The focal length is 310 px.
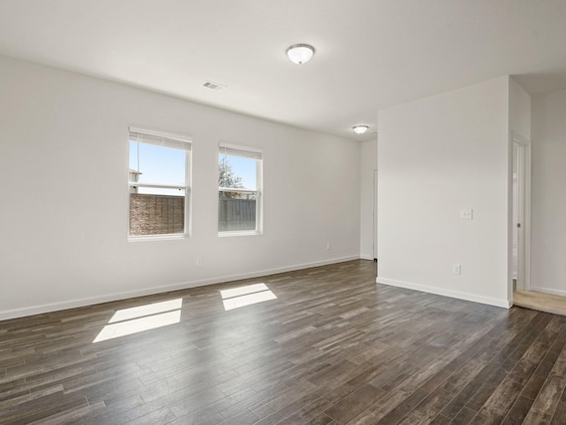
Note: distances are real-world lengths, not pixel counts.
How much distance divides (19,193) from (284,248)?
3997 millimetres

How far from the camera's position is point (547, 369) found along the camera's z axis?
2.35m

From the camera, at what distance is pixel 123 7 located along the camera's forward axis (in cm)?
254

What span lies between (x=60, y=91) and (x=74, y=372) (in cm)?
313

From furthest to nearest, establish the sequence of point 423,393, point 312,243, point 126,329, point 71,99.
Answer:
point 312,243 → point 71,99 → point 126,329 → point 423,393

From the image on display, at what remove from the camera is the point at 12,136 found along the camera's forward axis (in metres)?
3.40

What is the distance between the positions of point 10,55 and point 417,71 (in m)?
4.47

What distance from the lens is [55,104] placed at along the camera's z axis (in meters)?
3.65

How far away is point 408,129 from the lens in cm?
478

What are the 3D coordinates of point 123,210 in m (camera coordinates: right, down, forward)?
(-2.10, -0.03, 4.14)

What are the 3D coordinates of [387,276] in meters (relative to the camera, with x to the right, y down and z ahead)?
(1.68, 1.02, 5.02)

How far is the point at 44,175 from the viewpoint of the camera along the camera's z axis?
358 centimetres

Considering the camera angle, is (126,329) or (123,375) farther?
(126,329)

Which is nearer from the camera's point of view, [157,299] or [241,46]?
[241,46]

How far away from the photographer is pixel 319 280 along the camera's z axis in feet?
17.3

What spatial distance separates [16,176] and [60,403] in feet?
8.69

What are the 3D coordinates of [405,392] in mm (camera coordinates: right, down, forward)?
(800, 1177, 2045)

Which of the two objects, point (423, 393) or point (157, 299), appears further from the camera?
point (157, 299)

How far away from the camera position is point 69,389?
2.08 meters

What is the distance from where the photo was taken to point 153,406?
74.7 inches

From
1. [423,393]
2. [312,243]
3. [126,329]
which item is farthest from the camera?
[312,243]

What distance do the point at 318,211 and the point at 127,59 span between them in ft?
14.3

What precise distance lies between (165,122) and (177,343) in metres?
3.08
